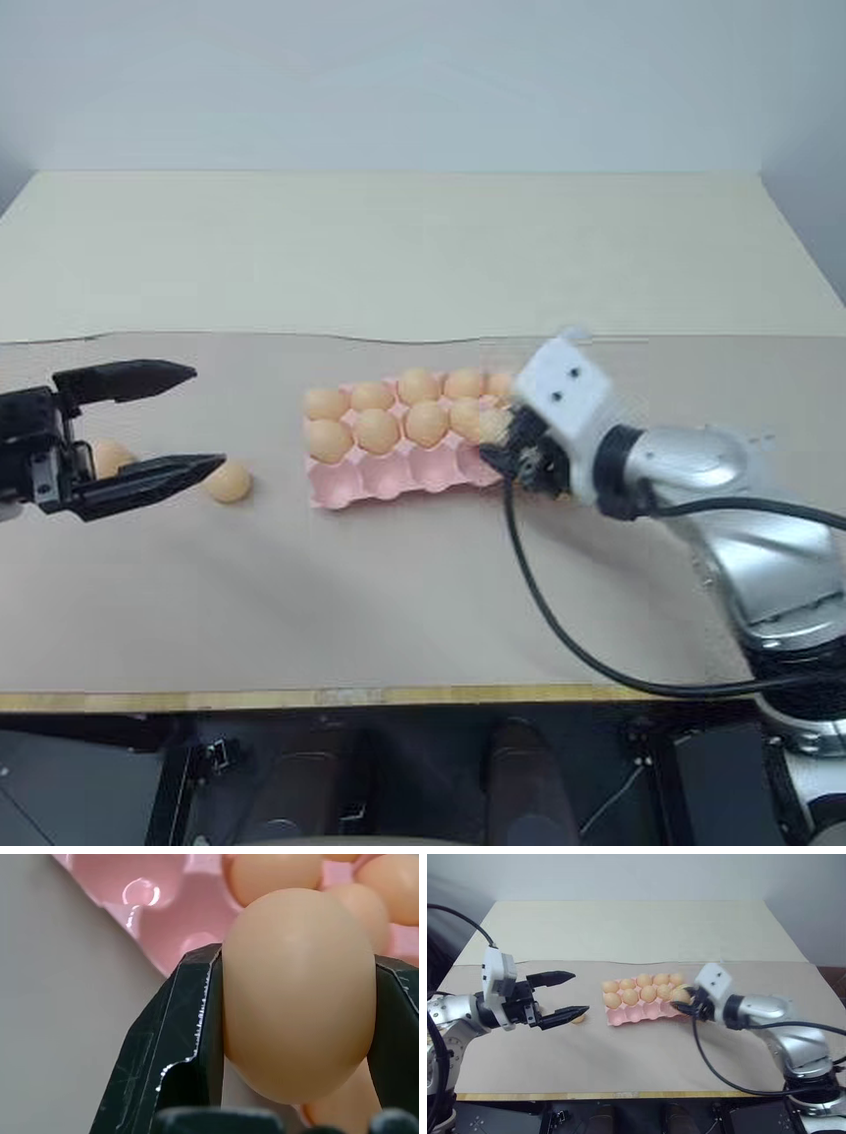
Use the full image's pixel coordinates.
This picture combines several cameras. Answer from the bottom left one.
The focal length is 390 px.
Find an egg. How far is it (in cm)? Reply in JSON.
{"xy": [298, 992], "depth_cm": 7.9}
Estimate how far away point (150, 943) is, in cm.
15.8
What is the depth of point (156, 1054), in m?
0.061
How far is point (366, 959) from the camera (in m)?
0.086
